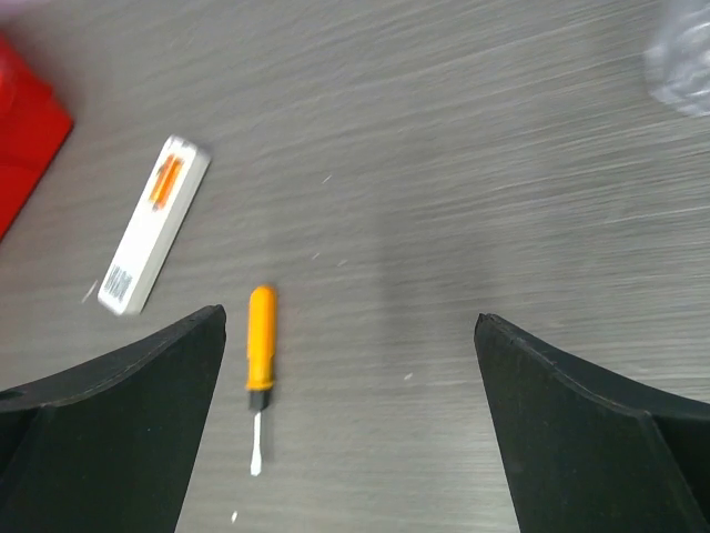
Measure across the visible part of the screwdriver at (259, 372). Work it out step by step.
Real size: about 13.8 cm
Opposite edges: (255, 475), (264, 286)
Apparent size = sqrt((264 - 255)^2 + (475 - 286)^2) = 189 px
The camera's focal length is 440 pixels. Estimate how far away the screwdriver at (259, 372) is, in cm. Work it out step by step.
Depth = focal length * real size / apparent size = 440 * 13.8 / 189 = 32.1 cm
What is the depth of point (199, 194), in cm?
36.4
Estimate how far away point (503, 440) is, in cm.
12.1
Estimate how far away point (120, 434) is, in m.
0.084
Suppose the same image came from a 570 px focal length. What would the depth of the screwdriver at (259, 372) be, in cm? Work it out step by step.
Depth = focal length * real size / apparent size = 570 * 13.8 / 189 = 41.6 cm
